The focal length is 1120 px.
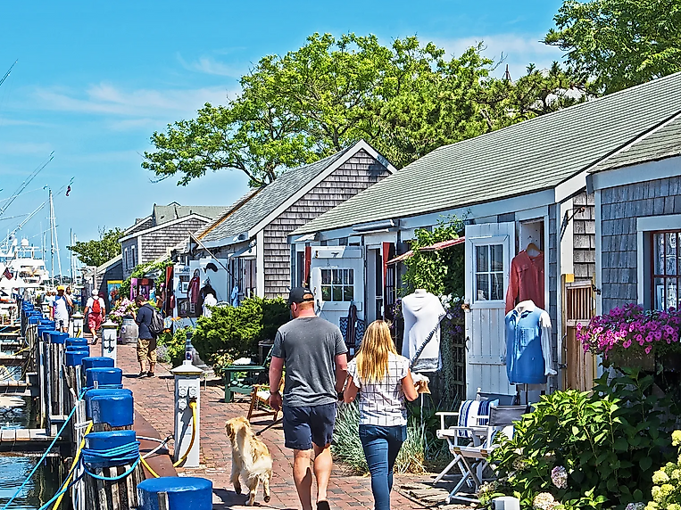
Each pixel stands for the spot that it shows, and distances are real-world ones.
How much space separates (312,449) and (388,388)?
1086mm

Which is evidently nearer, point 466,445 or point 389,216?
point 466,445

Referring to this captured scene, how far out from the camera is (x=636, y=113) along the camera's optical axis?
15.3 m

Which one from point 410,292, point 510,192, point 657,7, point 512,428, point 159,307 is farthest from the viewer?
point 159,307

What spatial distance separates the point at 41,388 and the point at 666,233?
30.9ft

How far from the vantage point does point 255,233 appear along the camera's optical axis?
31.5 metres

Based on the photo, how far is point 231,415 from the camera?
1844cm

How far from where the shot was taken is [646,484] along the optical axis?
29.6 ft

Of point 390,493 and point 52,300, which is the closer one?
point 390,493

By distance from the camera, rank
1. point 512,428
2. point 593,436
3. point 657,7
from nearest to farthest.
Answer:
point 593,436
point 512,428
point 657,7

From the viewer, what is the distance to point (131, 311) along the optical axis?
39998 mm

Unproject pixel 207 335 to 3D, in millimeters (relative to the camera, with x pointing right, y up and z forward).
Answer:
(-2984, -1816, 25162)

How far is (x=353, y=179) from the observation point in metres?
32.8

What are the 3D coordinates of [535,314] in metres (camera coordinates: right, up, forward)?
(2.14, -0.65, 12.16)

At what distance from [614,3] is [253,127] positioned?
24.1m

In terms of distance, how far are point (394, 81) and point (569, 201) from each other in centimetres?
4104

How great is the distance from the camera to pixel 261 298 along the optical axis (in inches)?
1173

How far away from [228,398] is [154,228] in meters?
45.3

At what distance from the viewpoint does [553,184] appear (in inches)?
482

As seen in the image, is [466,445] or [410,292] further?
[410,292]

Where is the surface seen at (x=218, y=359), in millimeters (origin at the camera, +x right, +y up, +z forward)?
(-2745, -2359, 25156)

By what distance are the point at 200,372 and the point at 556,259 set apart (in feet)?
16.0

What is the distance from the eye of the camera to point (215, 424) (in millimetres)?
17165
